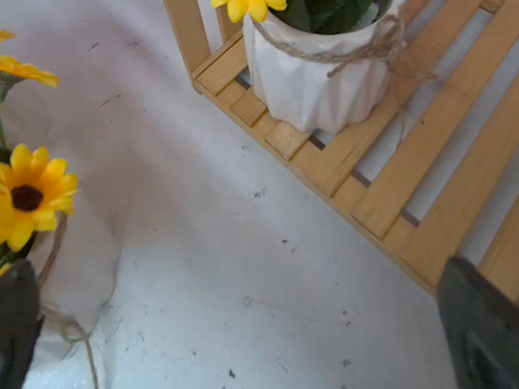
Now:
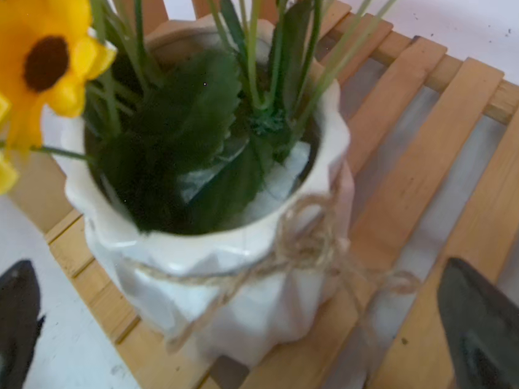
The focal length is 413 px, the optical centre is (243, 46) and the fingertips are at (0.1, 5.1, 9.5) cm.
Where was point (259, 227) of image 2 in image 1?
[364, 31]
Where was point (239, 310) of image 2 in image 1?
[343, 80]
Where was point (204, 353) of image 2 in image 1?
[310, 122]
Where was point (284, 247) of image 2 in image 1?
[375, 41]
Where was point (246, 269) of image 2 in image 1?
[355, 52]
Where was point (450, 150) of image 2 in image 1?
[455, 28]
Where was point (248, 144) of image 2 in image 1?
out of view
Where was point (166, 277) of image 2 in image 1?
[313, 57]
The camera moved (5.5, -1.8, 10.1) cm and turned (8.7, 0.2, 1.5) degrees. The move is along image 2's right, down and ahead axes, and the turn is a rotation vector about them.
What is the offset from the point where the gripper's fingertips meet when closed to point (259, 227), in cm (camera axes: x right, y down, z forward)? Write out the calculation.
Match in image 1: (364, 31)
Lens distortion: small, but non-square pixels can throw off triangulation
Depth ≈ 9.5 cm
Right of the camera ≈ 0.4 cm
Down from the camera ≈ 3.9 cm
From the fingertips = (right, down, depth) - fingertips = (0.4, 3.9, 9.5) - (0.1, 5.1, 9.5) = (0.3, -1.2, 0.0) cm
Between the fingers? maybe
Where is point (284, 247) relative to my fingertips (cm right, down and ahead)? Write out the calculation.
Match in image 1: (375, 41)
Lens distortion: small, but non-square pixels can throw off triangulation
Depth ≈ 9.7 cm
Right of the camera ≈ 1.0 cm
Down from the camera ≈ 4.4 cm
From the fingertips = (right, down, depth) - fingertips = (1.0, 4.4, 9.7) - (0.1, 5.1, 9.5) = (0.9, -0.7, 0.2) cm
Between the fingers? yes
